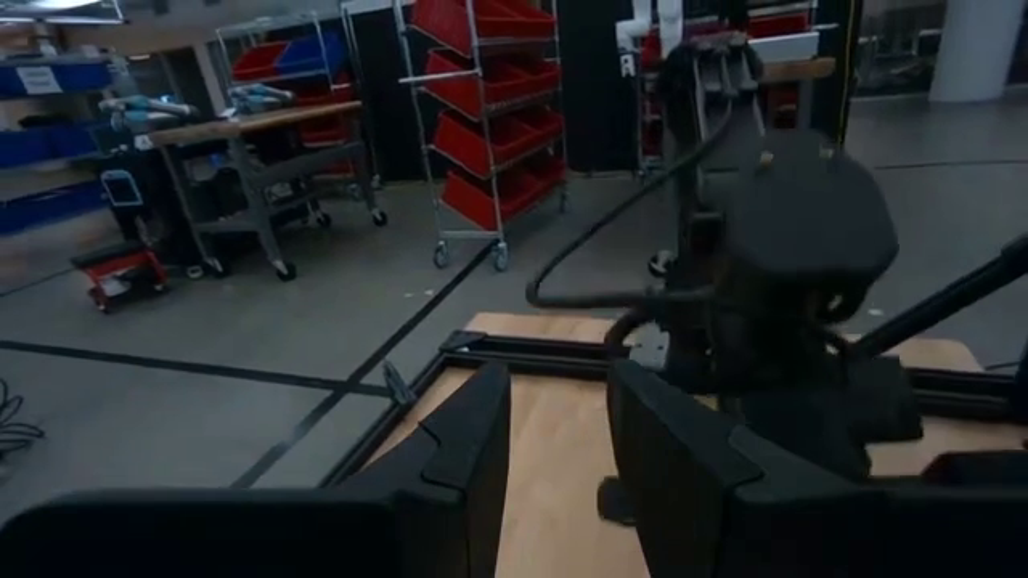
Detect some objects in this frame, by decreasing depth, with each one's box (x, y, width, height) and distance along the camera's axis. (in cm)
1. white column: [193, 42, 33, 72]; 528.3 cm
2. blue plastic bin: [51, 63, 61, 29]; 488.8 cm
3. red plastic bin: [231, 42, 58, 40]; 488.3 cm
4. blue plastic bin: [275, 34, 72, 45]; 484.6 cm
5. white column: [930, 0, 95, 103]; 483.0 cm
6. red plastic bin: [292, 74, 63, 32]; 482.2 cm
7. blue plastic bin: [48, 122, 50, 37]; 473.4 cm
8. blue plastic bin: [0, 181, 108, 55]; 462.9 cm
9. red plastic bin: [524, 153, 41, 41]; 361.8 cm
10. red plastic bin: [512, 106, 52, 42]; 350.7 cm
11. red rolling stool: [71, 241, 96, 72]; 335.5 cm
12. wooden workbench: [148, 101, 213, 47]; 328.7 cm
13. red plastic bin: [434, 112, 106, 66]; 314.0 cm
14. red plastic bin: [442, 169, 107, 62]; 311.6 cm
15. red plastic bin: [426, 50, 133, 70]; 299.6 cm
16. wooden workbench: [761, 56, 74, 27]; 215.8 cm
17. wooden workbench: [371, 313, 657, 265]; 52.0 cm

